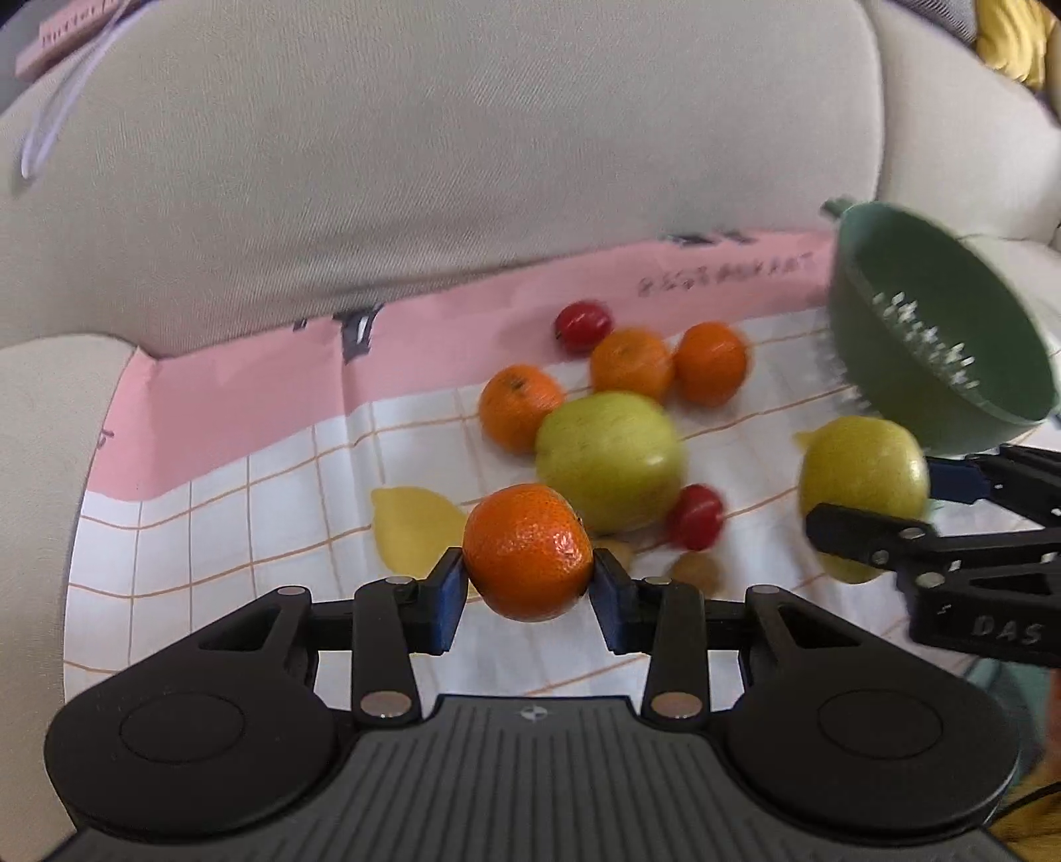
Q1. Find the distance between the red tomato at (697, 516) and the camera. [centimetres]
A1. 21.8cm

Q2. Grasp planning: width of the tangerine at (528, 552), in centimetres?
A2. 3.3cm

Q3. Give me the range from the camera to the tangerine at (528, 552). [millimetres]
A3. 124mm

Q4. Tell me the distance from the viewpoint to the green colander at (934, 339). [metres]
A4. 0.303m

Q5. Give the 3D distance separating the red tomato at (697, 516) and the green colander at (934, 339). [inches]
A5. 11.5in

